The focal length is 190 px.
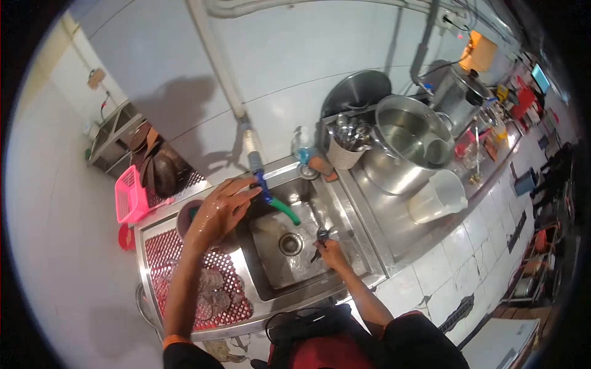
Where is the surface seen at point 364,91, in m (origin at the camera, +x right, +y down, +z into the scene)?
(0.256, -0.366, 0.618)

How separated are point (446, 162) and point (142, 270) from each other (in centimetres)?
134.9

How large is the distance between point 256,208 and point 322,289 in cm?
57.2

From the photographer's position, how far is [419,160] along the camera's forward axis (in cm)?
67.3

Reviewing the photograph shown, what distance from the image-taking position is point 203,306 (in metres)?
0.56

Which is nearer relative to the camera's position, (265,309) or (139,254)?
(265,309)

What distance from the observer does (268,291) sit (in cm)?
83.7

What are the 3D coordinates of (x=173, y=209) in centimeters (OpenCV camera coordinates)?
(-56.2, 9.9, 73.0)

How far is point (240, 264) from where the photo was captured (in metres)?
0.63

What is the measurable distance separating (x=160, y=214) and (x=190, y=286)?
0.64m

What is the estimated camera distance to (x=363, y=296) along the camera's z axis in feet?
1.36

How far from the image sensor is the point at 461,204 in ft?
1.47

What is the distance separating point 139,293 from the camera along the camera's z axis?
117.5 cm

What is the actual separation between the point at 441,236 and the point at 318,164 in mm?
622

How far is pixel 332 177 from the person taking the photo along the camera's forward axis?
2.429 ft

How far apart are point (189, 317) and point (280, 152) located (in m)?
0.66

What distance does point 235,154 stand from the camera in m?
0.64

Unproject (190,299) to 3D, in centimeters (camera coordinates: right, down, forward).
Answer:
(-19.7, 20.7, 26.7)

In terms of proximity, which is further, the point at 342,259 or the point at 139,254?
the point at 139,254

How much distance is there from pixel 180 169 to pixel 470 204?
1.35m
